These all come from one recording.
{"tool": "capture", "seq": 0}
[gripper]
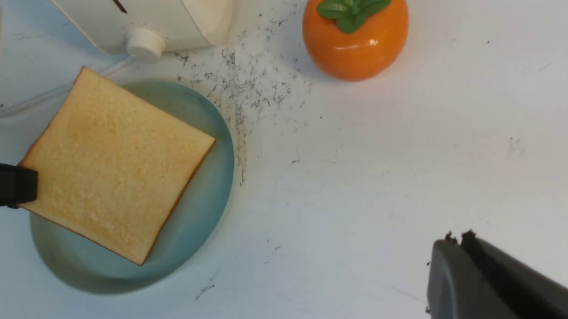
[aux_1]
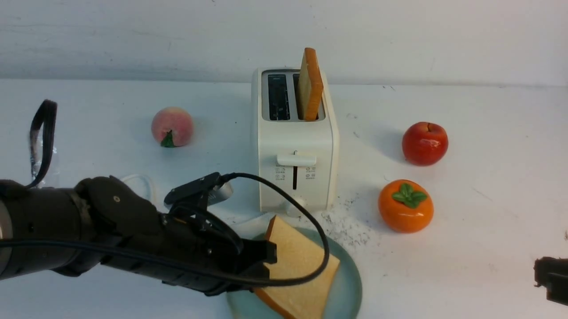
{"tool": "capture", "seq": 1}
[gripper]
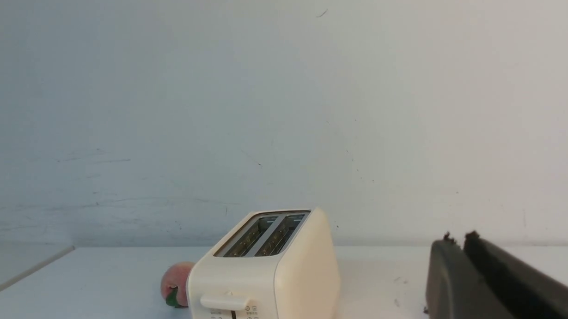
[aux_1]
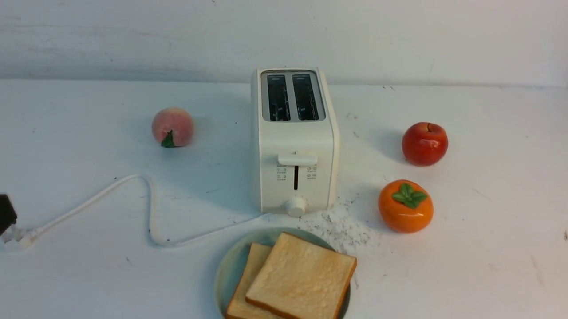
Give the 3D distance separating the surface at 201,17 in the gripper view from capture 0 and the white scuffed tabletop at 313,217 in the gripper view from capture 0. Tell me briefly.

Close to 18.8 centimetres.

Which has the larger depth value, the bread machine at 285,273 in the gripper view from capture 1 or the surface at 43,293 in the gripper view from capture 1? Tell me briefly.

I think the surface at 43,293 in the gripper view from capture 1.

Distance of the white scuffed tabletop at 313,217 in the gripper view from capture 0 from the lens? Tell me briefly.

About 32.5 centimetres.

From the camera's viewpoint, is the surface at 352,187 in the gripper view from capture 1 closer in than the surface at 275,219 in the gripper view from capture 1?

no

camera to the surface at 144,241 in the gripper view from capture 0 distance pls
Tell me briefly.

33.0 centimetres.

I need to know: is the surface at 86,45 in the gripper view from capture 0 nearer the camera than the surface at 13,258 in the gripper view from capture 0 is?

no

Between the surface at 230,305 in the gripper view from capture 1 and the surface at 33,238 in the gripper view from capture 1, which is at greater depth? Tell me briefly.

The surface at 33,238 in the gripper view from capture 1 is further away.

